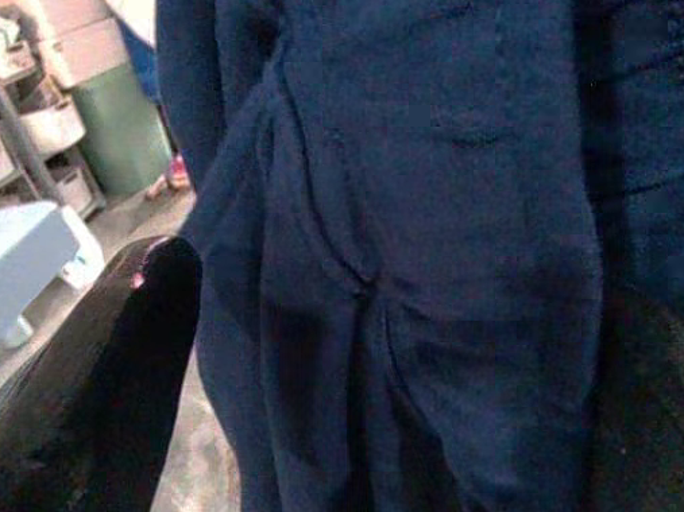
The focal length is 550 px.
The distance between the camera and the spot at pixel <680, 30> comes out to 8 cm.
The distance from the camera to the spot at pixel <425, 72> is 7 cm.
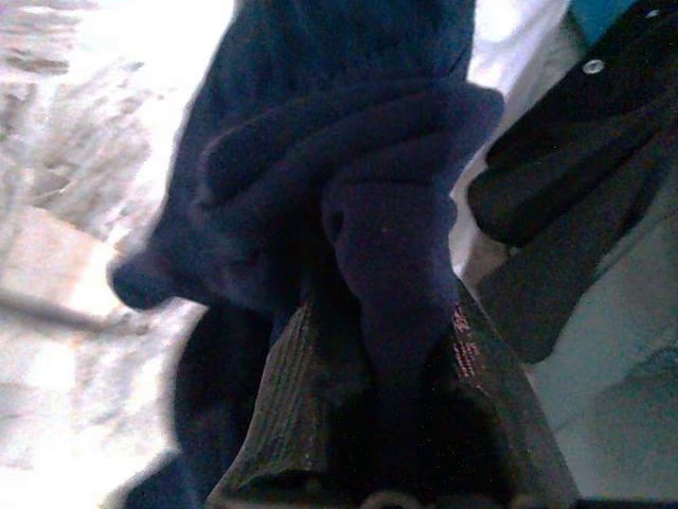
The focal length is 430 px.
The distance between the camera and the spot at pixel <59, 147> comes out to 106 cm.
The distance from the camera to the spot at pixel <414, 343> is 6 cm.
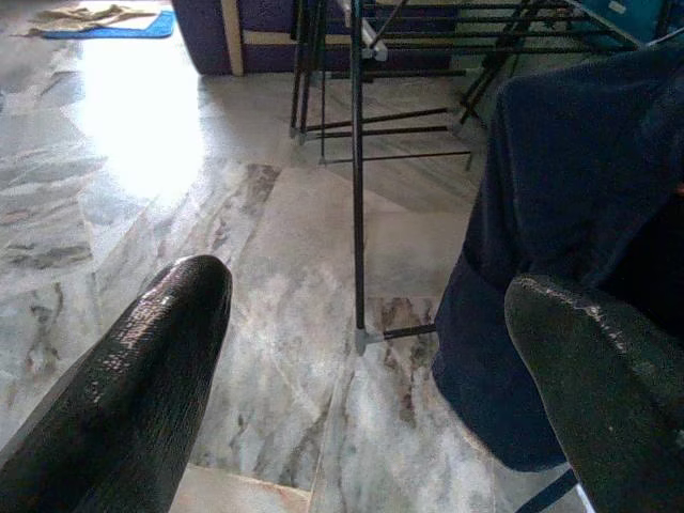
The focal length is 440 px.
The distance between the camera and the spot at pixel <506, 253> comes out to 34 cm.
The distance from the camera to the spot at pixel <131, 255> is 103 cm.
